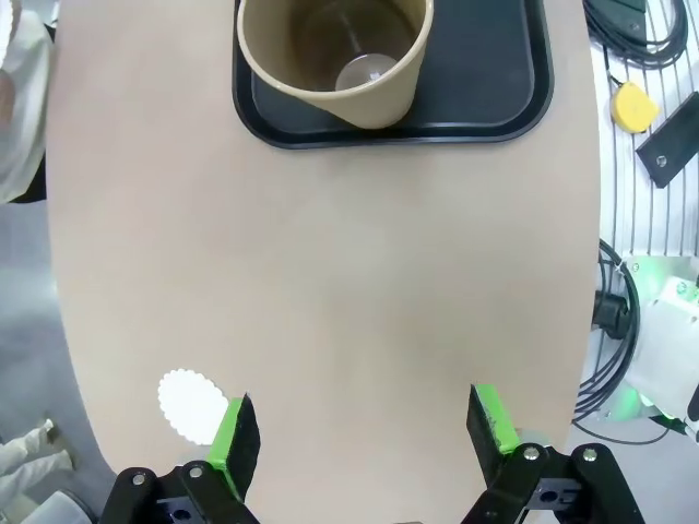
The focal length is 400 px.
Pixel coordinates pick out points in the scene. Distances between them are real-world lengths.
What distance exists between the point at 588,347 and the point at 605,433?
0.580ft

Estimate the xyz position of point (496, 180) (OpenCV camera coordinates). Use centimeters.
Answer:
(11.8, -6.8, 29.3)

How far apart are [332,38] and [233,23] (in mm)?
125

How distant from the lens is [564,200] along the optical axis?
28.5 cm

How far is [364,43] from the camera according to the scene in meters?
0.274

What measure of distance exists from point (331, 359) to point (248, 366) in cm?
8.3

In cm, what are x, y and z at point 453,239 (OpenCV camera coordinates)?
(8.5, -2.1, 30.8)

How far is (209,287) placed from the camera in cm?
35.5

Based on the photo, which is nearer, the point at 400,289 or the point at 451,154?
the point at 451,154

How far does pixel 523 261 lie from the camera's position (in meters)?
0.301

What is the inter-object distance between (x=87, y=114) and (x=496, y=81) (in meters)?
0.411

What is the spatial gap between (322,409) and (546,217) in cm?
26.4

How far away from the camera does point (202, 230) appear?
0.345 meters

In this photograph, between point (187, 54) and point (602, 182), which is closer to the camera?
point (187, 54)

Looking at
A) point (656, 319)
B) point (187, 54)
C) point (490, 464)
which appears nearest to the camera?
point (490, 464)

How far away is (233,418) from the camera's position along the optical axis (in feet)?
0.373

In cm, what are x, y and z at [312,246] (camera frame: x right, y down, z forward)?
(-2.9, -1.7, 33.0)

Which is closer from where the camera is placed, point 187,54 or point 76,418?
point 187,54

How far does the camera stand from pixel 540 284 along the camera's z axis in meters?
0.302

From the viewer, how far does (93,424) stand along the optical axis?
434 millimetres

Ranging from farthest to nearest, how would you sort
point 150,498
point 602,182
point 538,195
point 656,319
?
point 602,182 > point 656,319 > point 538,195 > point 150,498

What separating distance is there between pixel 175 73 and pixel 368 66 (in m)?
0.185

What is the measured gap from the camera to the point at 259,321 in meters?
0.352
